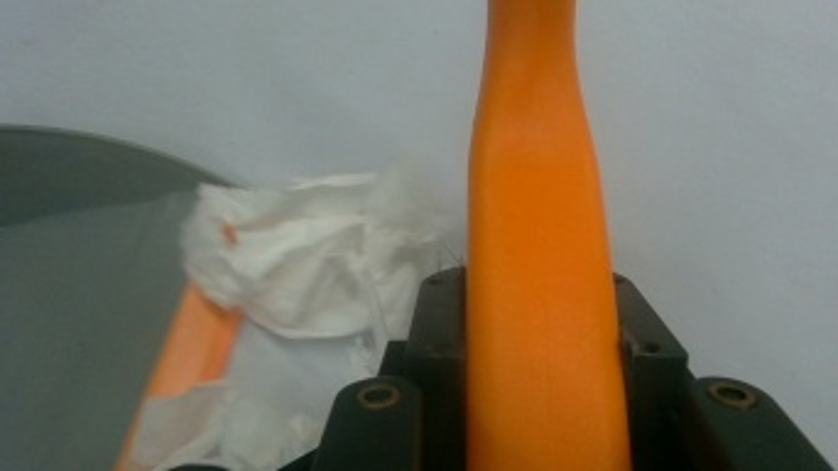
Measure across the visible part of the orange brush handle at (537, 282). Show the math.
Actual span ≈ 2.2 cm
Edge pixels: (469, 285), (611, 280)
Span in pixels = sqrt((611 - 469)^2 + (285 - 280)^2) = 142 px
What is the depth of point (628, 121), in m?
0.195
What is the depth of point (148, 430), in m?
0.140
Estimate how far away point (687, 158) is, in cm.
18.7
